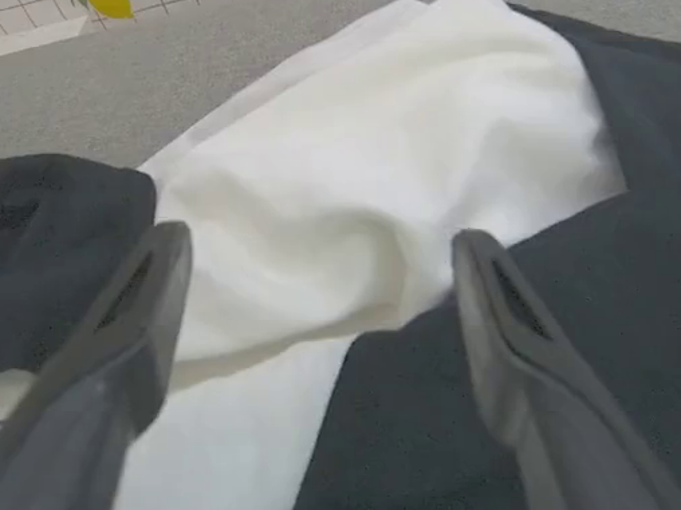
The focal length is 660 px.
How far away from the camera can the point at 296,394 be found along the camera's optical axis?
0.194 m

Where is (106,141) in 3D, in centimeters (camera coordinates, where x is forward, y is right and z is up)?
(29.5, -10.8, 5.3)

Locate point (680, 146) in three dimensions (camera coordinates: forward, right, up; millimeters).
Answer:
(212, 107, 35)

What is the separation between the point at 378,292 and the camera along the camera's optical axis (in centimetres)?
20.0

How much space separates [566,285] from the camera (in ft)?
0.627

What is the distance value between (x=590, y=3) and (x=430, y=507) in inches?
9.07

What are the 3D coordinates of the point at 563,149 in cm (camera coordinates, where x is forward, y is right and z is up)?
(20.8, 6.9, 3.3)

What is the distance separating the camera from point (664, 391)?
0.177m

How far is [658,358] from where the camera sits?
0.594ft

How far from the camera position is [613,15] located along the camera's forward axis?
281 millimetres

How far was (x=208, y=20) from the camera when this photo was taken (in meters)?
0.359

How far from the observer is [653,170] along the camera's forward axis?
0.204m

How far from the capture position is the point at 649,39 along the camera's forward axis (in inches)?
9.71
